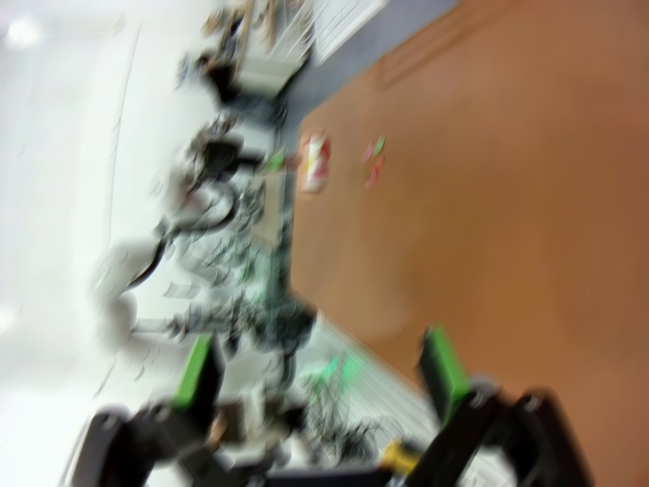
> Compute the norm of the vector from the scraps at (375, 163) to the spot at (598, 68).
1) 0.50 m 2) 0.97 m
1) 0.50 m
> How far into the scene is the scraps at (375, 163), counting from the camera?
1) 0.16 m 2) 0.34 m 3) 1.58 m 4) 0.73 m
4) 0.73 m
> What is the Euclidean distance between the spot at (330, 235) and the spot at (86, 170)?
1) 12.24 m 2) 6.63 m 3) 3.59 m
3) 3.59 m
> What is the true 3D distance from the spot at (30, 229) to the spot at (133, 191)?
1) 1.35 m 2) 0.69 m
1) 1.35 m
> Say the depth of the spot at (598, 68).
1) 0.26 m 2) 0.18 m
1) 0.26 m
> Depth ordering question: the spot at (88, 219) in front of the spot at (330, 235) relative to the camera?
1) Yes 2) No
2) No
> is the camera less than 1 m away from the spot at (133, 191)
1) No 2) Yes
1) No
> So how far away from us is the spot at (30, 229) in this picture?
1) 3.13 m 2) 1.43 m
1) 3.13 m
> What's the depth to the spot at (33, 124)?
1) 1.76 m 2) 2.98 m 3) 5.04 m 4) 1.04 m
2) 2.98 m
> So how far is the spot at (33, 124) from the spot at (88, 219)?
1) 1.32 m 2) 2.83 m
1) 1.32 m
